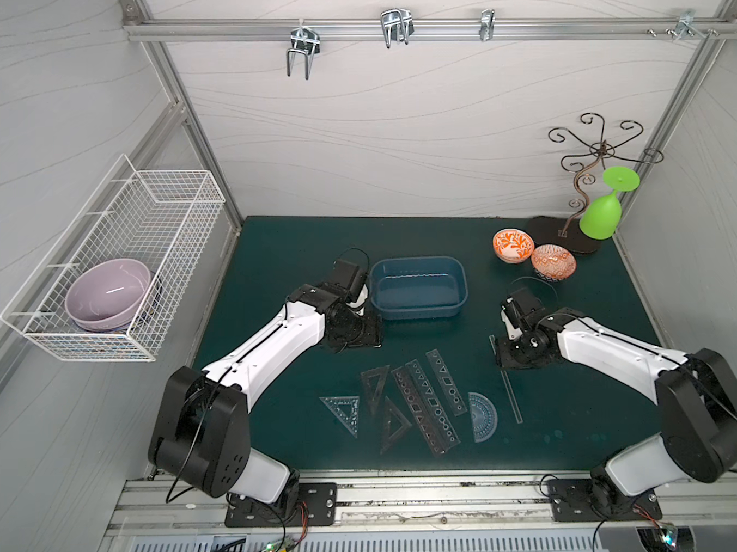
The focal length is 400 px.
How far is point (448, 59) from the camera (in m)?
0.90
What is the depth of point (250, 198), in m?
1.21
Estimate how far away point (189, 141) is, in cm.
101.1
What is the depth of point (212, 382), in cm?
45.7
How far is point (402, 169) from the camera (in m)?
1.13
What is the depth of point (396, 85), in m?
0.95
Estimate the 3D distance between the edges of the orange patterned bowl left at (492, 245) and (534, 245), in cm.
11.6
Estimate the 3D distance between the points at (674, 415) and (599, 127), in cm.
74.1
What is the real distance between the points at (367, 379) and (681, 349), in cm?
78.0
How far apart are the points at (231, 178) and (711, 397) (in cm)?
117.5
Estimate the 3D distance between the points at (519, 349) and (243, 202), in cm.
91.5
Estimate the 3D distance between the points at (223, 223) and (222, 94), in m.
0.42
